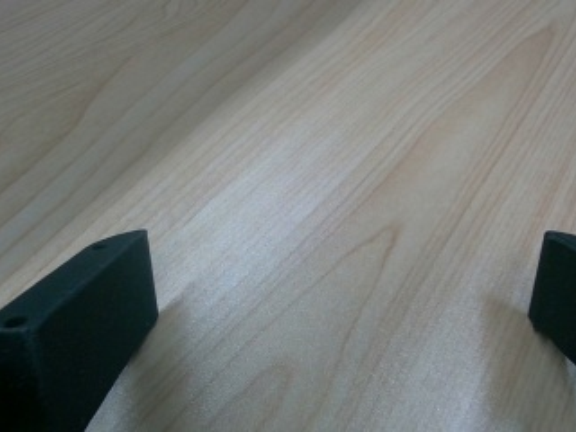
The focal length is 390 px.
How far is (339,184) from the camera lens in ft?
0.498

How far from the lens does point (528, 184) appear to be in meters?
0.149

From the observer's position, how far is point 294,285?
0.427 feet

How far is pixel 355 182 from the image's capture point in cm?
15.2

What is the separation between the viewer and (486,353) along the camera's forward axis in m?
0.116

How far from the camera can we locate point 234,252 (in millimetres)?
137

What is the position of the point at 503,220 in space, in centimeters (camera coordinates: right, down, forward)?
(8.0, 0.2, 14.1)

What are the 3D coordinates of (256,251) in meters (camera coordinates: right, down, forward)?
(-0.011, 0.012, 0.137)

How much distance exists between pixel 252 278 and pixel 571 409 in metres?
0.101

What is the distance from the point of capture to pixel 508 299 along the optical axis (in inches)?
4.92

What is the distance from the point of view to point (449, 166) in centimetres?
15.5

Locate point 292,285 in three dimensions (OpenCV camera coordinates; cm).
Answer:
(0.2, 2.3, 13.0)

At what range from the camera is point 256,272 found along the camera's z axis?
0.133 meters
